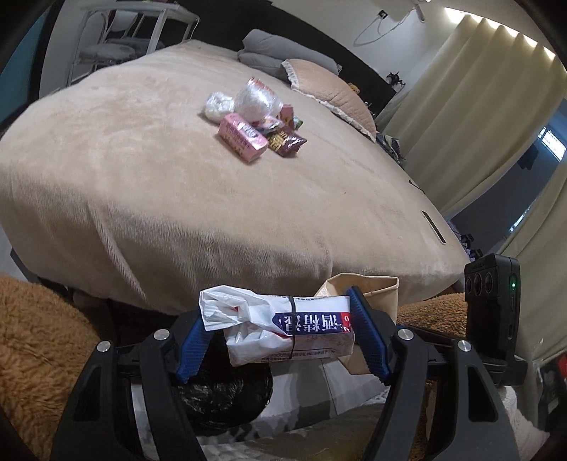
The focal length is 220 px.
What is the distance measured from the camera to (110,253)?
134 mm

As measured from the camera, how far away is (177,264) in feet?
0.553

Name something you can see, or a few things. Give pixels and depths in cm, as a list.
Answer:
- white wrapper (284, 330): 9.1 cm
- bed (177, 199): 16.3 cm

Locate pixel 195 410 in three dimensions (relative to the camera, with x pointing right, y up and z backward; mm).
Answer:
(-209, -404, -357)

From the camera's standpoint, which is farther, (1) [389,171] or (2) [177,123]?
(1) [389,171]

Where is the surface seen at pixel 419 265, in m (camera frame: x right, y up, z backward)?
(0.288, -0.062, -0.403)

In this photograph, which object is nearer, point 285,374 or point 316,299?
point 316,299

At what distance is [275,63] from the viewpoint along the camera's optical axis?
3.413 ft

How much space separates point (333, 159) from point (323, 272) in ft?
0.892

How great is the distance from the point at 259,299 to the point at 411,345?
0.067 m

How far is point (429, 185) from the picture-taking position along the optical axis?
4.768ft

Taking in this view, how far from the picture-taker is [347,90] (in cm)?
105.4

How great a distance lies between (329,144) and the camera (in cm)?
47.6

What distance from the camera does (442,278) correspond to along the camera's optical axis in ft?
1.683

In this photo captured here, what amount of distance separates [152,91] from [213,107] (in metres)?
0.129

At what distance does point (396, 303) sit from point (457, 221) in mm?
2351

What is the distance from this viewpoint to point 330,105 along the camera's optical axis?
1.020 metres

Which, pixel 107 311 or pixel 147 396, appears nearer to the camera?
pixel 147 396
